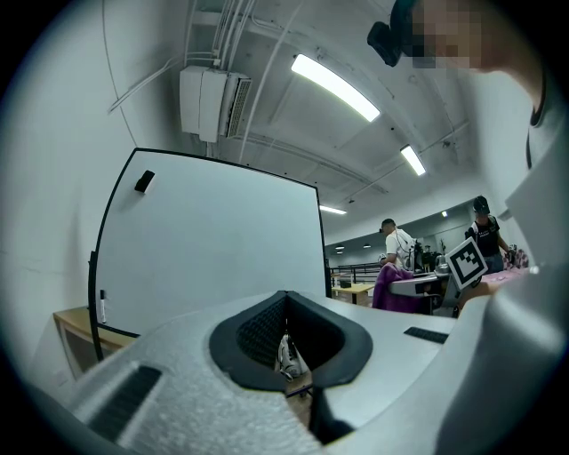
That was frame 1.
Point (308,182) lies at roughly 3.9 m from the camera.
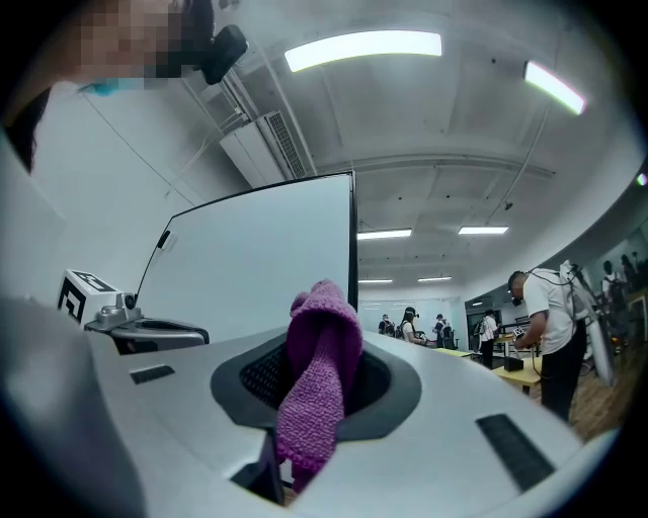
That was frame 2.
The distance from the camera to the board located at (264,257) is 0.4 m.
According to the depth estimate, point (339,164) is 2.1 m from the camera.
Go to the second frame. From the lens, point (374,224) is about 3.6 m away.
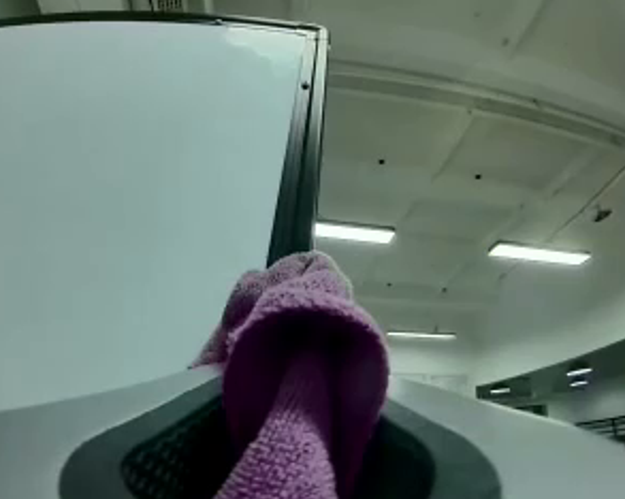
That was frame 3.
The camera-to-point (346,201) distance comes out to 3.6 m.
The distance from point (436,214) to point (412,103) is 1.8 m.
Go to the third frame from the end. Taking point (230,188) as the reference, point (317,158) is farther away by 2.0 m.
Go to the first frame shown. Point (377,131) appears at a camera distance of 1.9 m.
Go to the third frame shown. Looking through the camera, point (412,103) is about 2.1 m away.
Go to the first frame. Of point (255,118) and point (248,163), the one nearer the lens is point (255,118).
